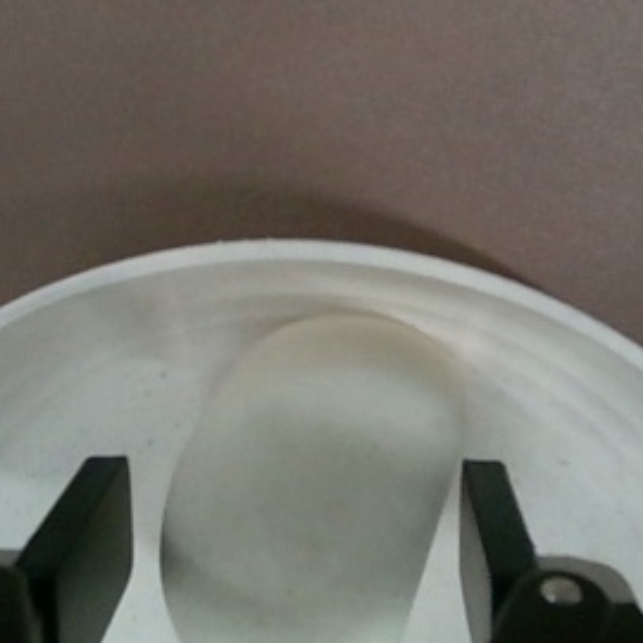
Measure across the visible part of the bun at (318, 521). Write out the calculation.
True span ≈ 4.2 cm
Edge pixels: (171, 470), (428, 559)
Span in the image = sqrt((428 - 171)^2 + (559 - 470)^2) = 272 px
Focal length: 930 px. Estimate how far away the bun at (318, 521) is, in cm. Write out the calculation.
Depth = focal length * true span / span in the image = 930 * 4.2 / 272 = 14.4 cm
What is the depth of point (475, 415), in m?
0.16
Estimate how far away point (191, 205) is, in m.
0.16
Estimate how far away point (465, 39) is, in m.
0.16
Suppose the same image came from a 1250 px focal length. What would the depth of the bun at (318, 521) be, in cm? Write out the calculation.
Depth = focal length * true span / span in the image = 1250 * 4.2 / 272 = 19.3 cm
